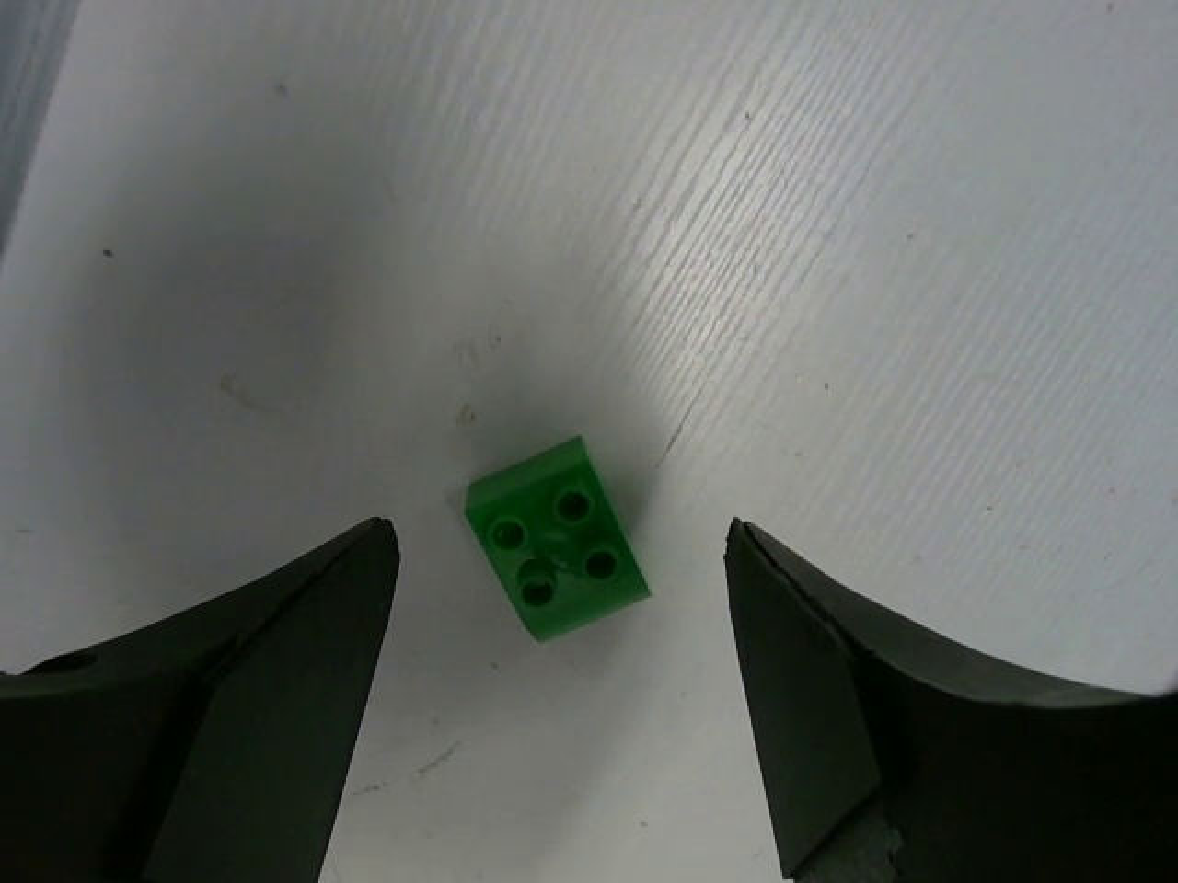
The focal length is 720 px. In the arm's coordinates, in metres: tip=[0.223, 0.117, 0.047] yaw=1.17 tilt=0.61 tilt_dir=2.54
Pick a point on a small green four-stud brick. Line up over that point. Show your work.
Small green four-stud brick: pixel (558, 561)
Spot straight below the gripper: (552, 503)
Gap right in the image ≈ 0.002 m
Gap up in the image ≈ -0.014 m
Image right, in the arm's axes = (cos(yaw), sin(yaw)) = (cos(1.17), sin(1.17)) = (0.390, 0.921)
Image up, in the arm's axes = (-sin(yaw), cos(yaw)) = (-0.921, 0.390)
Move = gap right * image right + gap up * image up = 0.002 * (0.390, 0.921) + (-0.014) * (-0.921, 0.390) = (0.014, -0.004) m
Goal = tip + move = (0.223, 0.117) + (0.014, -0.004) = (0.237, 0.113) m
Distance to move = sqrt(0.014^2 + (-0.004)^2) = 0.015 m
Lined up already (within 0.02 m)? 0.015 < 0.02, so yes
